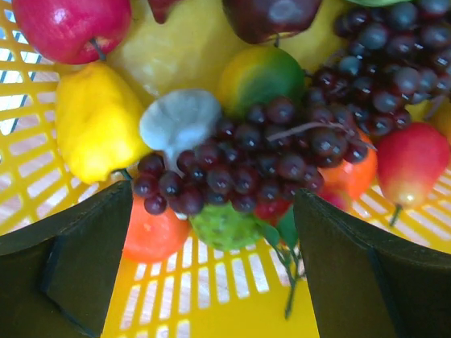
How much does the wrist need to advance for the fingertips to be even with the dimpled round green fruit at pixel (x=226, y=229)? approx. 2.7 centimetres
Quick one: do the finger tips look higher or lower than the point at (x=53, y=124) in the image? lower
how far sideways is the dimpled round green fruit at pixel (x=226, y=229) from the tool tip right: 1.1 centimetres
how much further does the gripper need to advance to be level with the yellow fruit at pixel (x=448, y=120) approx. 12.4 centimetres
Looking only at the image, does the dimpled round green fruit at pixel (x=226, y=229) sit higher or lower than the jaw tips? lower
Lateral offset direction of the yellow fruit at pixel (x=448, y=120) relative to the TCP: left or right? right
